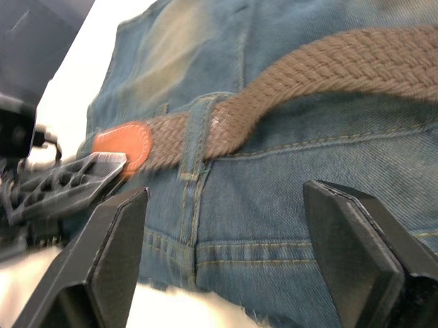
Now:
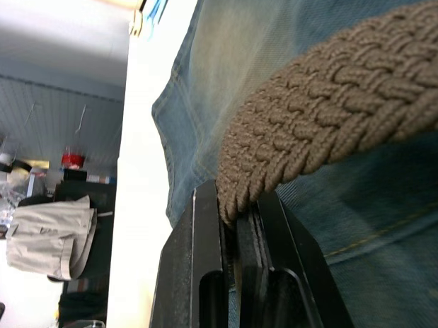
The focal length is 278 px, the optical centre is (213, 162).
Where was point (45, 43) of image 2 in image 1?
out of view
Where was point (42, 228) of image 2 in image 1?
out of view
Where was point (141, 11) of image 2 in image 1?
out of view
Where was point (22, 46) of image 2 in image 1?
out of view
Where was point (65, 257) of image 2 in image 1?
out of view
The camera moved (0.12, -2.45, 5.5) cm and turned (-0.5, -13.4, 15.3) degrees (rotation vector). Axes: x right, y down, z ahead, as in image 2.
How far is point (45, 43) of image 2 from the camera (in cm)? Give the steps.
In image 1: out of view, so can't triangulate
Depth by eye ≈ 84.6 cm
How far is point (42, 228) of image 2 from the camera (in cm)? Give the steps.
In image 1: out of view, so can't triangulate
Depth by eye ≈ 118.7 cm
